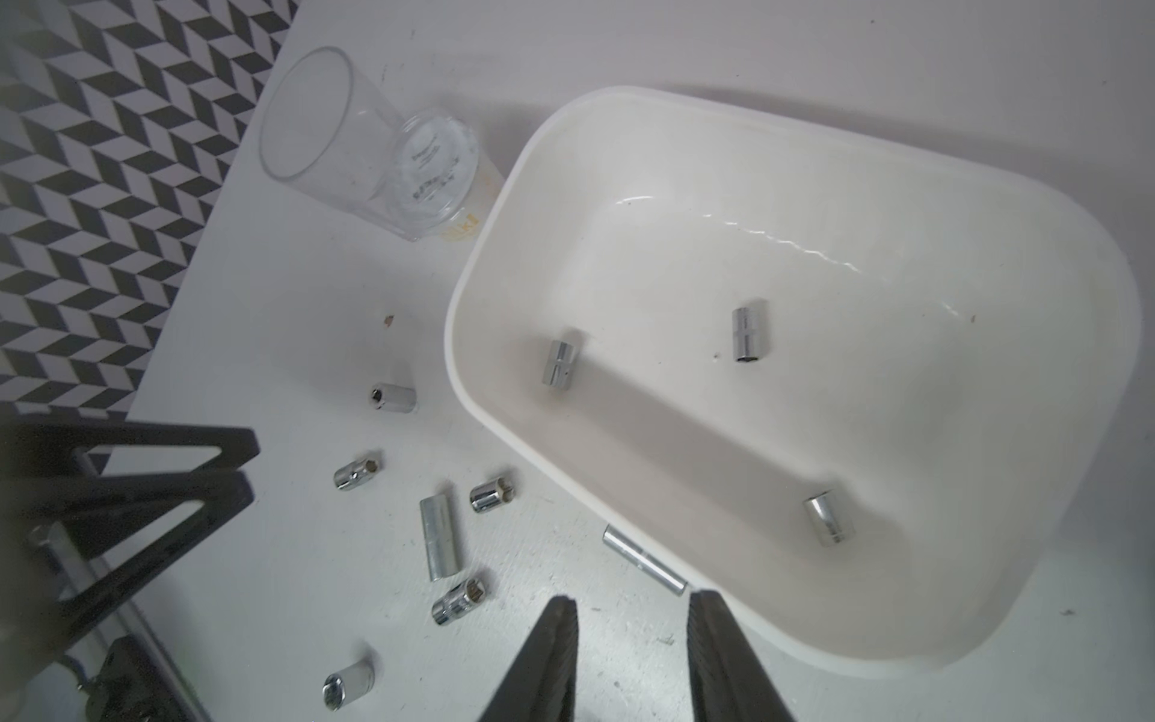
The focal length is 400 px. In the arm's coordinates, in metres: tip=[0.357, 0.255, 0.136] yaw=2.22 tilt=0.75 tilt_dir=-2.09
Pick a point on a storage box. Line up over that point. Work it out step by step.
Storage box: at (812, 188)
Spot straight below the gripper: (664, 555)
Offset right in the picture ≈ 0.064 m
Offset up in the picture ≈ 0.140 m
Picture right, in the arm's axes = (cos(yaw), sin(yaw)) = (cos(2.22), sin(2.22)) = (-0.605, 0.797)
Picture up, in the arm's axes = (-sin(yaw), cos(yaw)) = (-0.797, -0.605)
Move = offset right × picture right + offset up × picture up = 0.064 × (-0.605, 0.797) + 0.140 × (-0.797, -0.605) = (-0.150, -0.034) m
Goal = tip + move = (0.357, 0.255) + (-0.150, -0.034) = (0.207, 0.221) m
Distance to move = √((-0.150)² + (-0.034)²) = 0.154 m
Lined up before the move (within 0.02 m)? 0.154 ≥ 0.02, so no
